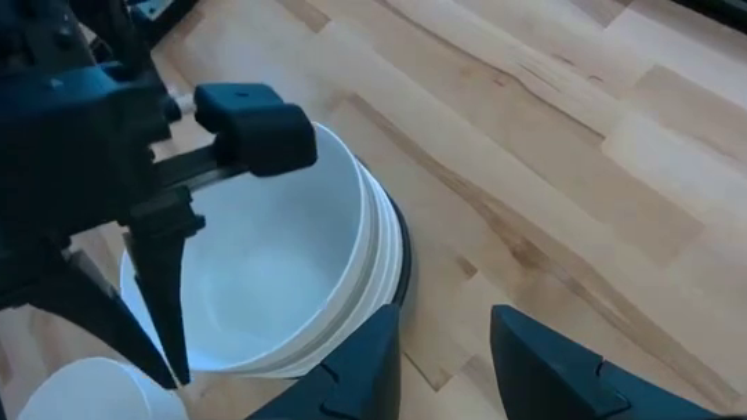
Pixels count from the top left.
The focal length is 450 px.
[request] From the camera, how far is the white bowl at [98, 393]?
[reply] about 38.4 cm
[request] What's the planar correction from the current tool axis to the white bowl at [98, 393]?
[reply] 28.3 cm to the left and 19.8 cm down
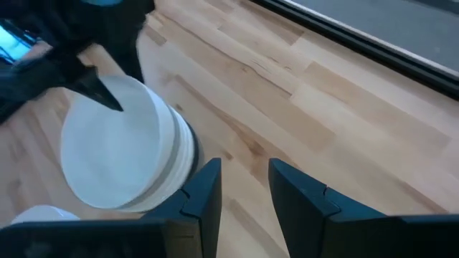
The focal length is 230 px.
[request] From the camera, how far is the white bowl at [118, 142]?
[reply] about 31.8 cm
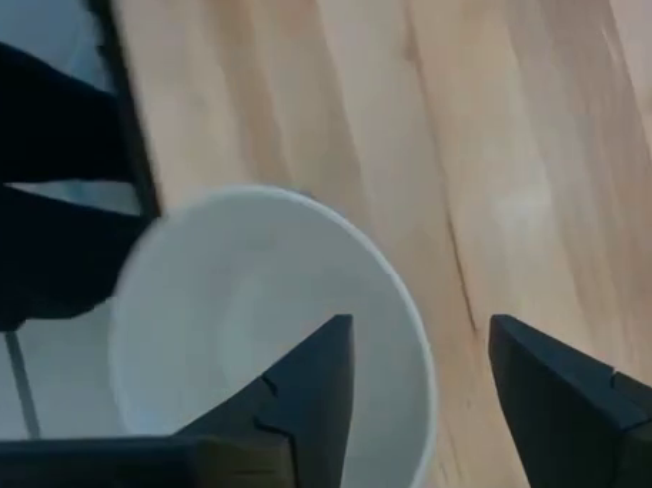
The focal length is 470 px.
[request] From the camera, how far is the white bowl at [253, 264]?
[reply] about 26.9 cm
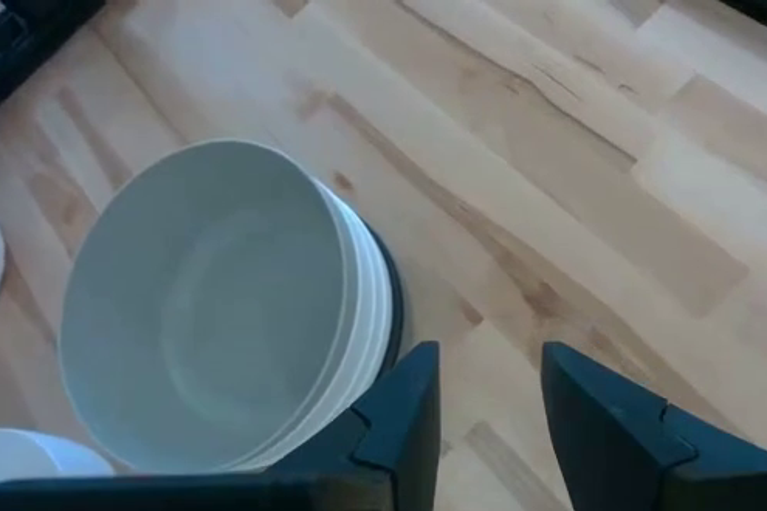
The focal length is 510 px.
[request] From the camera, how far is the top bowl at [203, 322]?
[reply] about 30.0 cm
